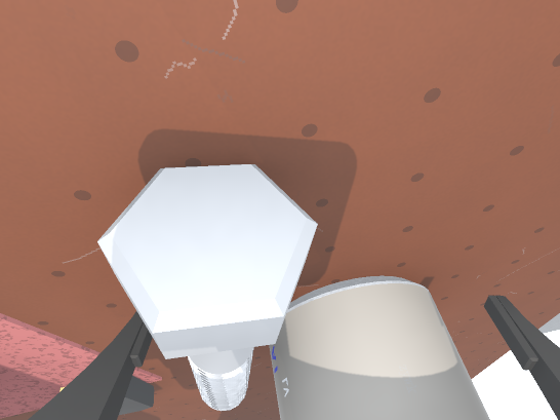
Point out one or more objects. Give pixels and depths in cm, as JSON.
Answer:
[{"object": "bolt", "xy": [211, 268], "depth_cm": 5.0}]

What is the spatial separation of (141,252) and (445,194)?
7.4cm

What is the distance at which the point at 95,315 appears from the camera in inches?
4.22

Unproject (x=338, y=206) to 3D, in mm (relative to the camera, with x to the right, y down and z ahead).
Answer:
(14, -1, 84)

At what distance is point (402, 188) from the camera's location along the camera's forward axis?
83 millimetres

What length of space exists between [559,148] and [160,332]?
94mm

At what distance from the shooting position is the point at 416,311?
11.1 cm

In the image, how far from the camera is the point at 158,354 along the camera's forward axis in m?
0.146

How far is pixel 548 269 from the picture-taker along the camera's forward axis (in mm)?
146

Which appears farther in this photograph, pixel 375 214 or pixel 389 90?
pixel 375 214

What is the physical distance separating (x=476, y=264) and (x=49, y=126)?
13.6cm

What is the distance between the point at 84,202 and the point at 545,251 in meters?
0.151

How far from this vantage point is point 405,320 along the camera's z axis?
107mm

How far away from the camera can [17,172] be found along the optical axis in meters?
0.059

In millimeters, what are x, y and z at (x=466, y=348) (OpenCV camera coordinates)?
(132, 98, 246)

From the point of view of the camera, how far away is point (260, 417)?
0.341 meters

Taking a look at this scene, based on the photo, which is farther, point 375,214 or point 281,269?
point 375,214
